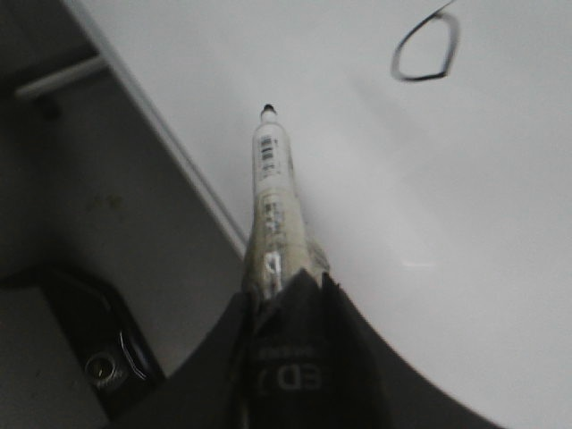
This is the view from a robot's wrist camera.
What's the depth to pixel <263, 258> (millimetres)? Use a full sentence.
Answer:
Pixel <263, 258> has a depth from the camera of 125 mm.
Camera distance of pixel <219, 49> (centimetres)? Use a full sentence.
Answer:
Pixel <219, 49> has a depth from the camera of 34.7 cm.
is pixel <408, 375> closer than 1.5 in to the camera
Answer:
no
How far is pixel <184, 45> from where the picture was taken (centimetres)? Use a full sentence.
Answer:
Pixel <184, 45> sits 36.9 cm from the camera.
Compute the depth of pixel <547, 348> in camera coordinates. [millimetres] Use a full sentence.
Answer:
From where the picture was taken, pixel <547, 348> is about 236 mm away.
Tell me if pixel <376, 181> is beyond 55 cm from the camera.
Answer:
no
